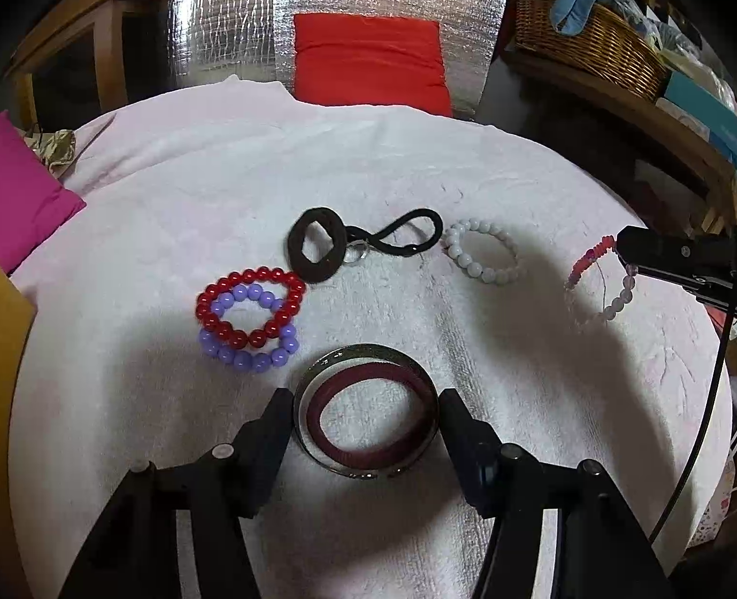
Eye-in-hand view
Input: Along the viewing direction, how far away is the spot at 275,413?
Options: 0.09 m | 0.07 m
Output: 0.09 m
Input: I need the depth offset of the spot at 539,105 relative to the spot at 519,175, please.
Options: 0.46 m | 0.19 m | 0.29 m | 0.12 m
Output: 0.46 m
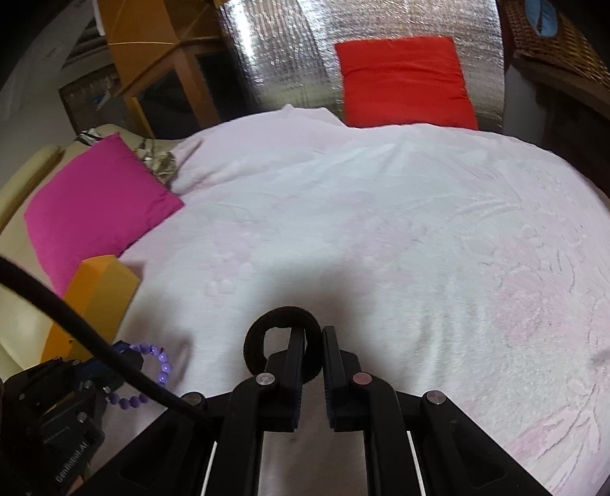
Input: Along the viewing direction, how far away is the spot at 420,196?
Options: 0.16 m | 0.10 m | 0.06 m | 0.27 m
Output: 0.27 m
